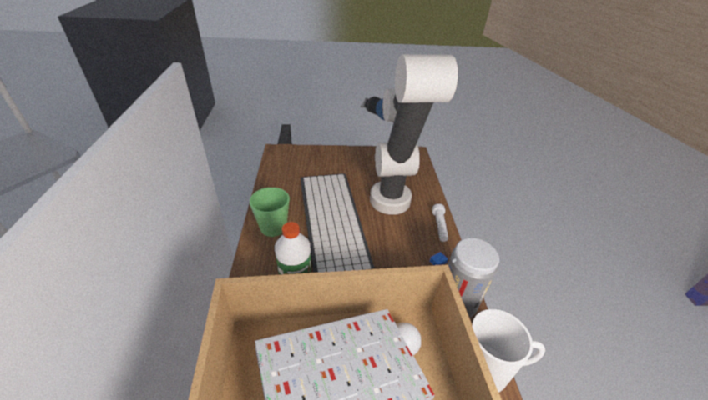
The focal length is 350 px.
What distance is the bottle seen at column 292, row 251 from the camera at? Looks like 62.5 centimetres.
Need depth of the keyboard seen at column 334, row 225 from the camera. It's 83.5 centimetres away.
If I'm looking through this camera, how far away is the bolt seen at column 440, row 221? The camera is 85.1 centimetres from the bolt seen at column 440, row 221.
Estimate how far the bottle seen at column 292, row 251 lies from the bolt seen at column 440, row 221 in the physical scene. Looks like 39.5 centimetres.
